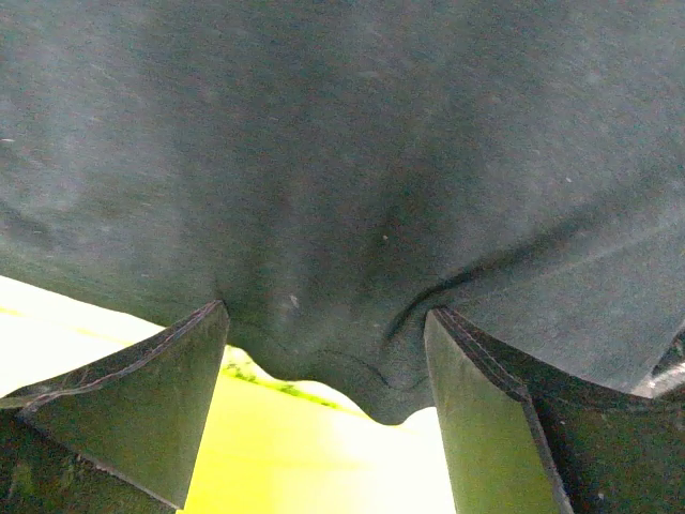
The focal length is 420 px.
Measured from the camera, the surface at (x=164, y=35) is 9.4 cm away.
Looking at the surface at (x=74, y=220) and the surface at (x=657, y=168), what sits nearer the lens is the surface at (x=657, y=168).
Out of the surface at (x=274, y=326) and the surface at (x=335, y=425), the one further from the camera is the surface at (x=335, y=425).
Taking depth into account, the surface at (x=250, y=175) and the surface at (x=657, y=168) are 10.6 cm apart.
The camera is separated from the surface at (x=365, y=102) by 10.2 cm.
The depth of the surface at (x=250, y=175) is 11.7 cm.
